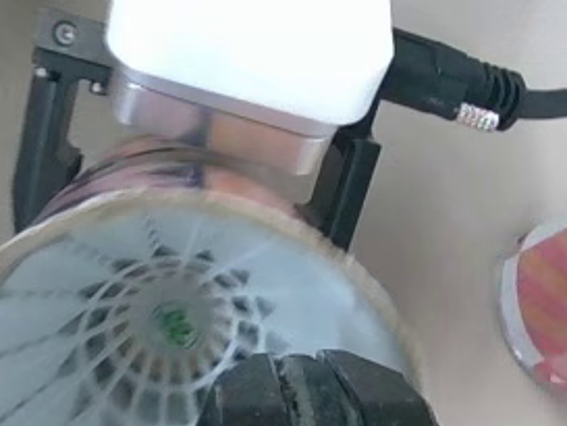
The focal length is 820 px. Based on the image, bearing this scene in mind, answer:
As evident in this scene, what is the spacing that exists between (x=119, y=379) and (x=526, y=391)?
0.621 ft

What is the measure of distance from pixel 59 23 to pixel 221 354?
0.254 feet

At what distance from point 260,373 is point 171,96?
0.08m

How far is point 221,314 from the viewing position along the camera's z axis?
0.15 m

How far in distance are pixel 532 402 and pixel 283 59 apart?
0.20 meters

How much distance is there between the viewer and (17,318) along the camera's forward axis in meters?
0.12

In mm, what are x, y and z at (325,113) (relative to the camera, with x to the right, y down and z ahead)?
(7, -17, 145)

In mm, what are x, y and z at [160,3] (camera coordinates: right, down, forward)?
(-20, -35, 137)

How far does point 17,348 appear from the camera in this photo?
12.7 centimetres

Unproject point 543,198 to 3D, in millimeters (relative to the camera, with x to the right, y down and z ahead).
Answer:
(101, -5, 324)

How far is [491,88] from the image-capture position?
0.18 meters

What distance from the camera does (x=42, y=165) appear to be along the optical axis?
17.9cm

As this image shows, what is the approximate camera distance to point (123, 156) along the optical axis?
0.15 metres

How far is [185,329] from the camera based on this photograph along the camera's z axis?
6.04 inches

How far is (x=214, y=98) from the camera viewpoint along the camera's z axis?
0.474 ft

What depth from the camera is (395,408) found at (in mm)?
73

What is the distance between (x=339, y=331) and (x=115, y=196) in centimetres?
4.1
